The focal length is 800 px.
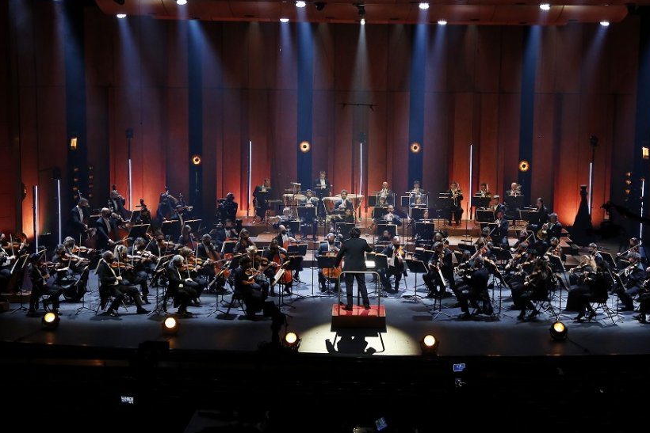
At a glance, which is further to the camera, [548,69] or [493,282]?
[548,69]

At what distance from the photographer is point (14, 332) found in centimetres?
1303

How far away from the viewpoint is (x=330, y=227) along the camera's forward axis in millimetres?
19689

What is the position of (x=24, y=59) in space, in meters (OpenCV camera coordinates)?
(-6.63, -3.46, 17.76)

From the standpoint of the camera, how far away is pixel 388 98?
75.4 feet

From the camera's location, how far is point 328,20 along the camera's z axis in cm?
2046

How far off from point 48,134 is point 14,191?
135 inches

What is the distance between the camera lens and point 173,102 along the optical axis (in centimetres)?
2269

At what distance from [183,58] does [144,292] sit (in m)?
9.81

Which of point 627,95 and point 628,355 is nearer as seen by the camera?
point 628,355

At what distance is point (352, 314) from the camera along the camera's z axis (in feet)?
43.4

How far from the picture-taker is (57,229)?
1942 cm

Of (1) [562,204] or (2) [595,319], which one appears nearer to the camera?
(2) [595,319]

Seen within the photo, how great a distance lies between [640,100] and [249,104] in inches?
420

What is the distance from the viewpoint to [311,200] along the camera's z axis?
65.1 ft

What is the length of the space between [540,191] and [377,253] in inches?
350

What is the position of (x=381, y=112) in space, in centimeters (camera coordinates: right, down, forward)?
(165, -302, 2310)

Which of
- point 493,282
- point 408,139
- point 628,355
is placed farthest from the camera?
point 408,139

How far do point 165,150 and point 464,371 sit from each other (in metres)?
16.3

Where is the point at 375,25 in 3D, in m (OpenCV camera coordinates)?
(1.44, -5.45, 22.62)

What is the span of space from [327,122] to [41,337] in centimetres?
1225

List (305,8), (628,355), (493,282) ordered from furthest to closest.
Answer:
(305,8)
(493,282)
(628,355)

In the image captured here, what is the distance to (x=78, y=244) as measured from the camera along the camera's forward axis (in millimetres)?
18227
